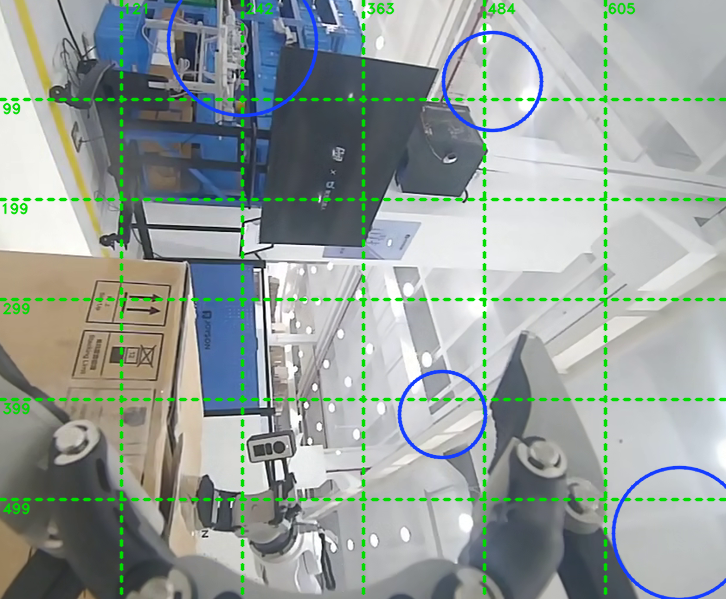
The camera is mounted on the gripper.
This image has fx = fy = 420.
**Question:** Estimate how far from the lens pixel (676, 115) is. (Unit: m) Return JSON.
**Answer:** {"result_m": 3.86}

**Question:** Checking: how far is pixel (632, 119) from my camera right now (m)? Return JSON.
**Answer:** {"result_m": 4.25}

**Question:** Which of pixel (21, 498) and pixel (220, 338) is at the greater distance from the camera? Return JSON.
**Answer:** {"result": "pixel (220, 338)"}

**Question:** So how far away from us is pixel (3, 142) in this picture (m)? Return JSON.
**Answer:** {"result_m": 0.31}

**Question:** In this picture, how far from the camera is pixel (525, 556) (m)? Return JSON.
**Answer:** {"result_m": 0.06}

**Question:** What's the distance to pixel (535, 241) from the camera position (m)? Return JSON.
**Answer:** {"result_m": 4.39}

